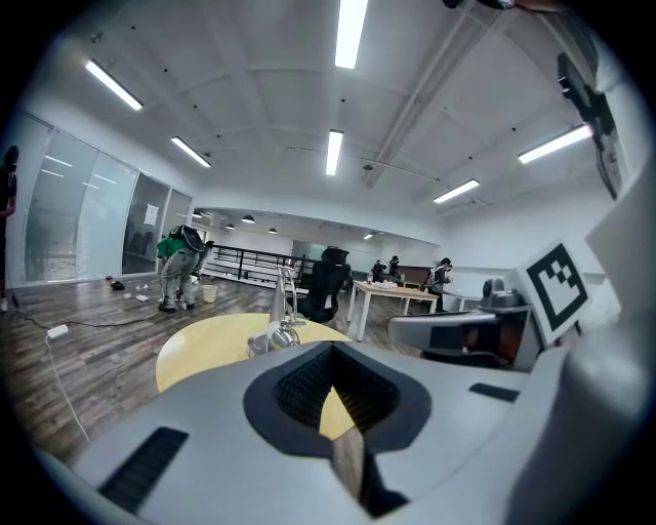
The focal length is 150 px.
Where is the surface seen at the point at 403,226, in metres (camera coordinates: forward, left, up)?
(4.282, -2.163, 1.124)

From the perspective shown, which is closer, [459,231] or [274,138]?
[274,138]

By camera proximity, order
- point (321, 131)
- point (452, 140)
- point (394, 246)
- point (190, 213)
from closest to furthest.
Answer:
1. point (452, 140)
2. point (321, 131)
3. point (190, 213)
4. point (394, 246)

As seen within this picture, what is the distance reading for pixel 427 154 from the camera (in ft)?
8.01

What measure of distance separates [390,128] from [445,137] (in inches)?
40.22

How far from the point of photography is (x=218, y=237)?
528.6cm

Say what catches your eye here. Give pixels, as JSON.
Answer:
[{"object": "lamp", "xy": [282, 318]}]

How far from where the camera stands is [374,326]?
260.3 cm

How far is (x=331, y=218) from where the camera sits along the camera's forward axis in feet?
13.57

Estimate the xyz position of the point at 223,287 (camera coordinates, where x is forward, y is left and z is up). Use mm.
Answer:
(3236, 2529, -566)

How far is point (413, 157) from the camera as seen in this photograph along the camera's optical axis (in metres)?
2.66

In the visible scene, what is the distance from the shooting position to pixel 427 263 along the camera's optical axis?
17.141 ft

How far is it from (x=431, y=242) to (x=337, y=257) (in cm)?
419.9

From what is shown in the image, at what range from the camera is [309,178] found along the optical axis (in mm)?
4068

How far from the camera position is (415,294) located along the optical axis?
2.06m

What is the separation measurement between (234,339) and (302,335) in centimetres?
24.8

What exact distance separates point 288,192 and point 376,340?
4152mm

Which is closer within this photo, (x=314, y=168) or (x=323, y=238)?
(x=314, y=168)
